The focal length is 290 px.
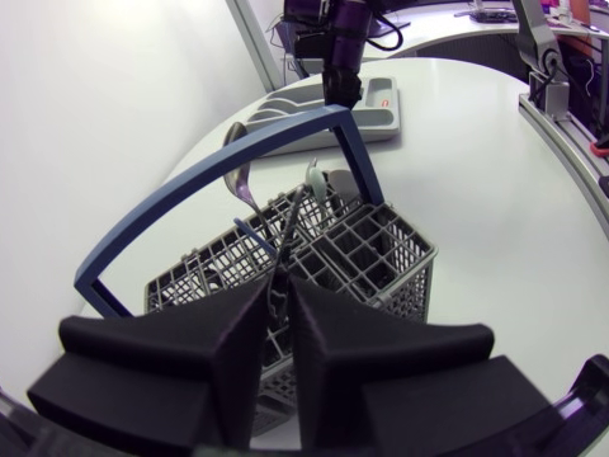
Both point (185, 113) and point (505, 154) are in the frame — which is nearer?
point (505, 154)

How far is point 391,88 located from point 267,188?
42.2 cm

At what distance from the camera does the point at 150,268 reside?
467mm

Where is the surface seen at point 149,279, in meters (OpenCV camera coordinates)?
(-0.270, 0.095, 0.447)

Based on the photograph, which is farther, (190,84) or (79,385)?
(190,84)

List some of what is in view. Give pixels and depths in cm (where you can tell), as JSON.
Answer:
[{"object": "thin cutlery handle", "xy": [289, 225]}, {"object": "cutlery basket", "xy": [379, 259], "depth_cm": 18.8}]

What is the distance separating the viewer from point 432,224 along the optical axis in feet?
1.12

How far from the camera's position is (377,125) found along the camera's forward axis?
1.767 feet

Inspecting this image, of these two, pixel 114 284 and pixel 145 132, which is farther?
pixel 145 132

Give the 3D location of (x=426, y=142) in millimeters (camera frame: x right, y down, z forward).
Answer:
(216, -146, 456)

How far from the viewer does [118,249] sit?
0.14 meters

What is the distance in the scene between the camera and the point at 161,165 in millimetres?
732

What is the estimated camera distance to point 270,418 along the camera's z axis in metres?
0.21

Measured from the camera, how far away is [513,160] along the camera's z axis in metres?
0.36

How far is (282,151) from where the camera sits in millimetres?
575

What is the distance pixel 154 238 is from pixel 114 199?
175 millimetres

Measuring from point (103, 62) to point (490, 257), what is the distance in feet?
2.92

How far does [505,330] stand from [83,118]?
0.83 metres
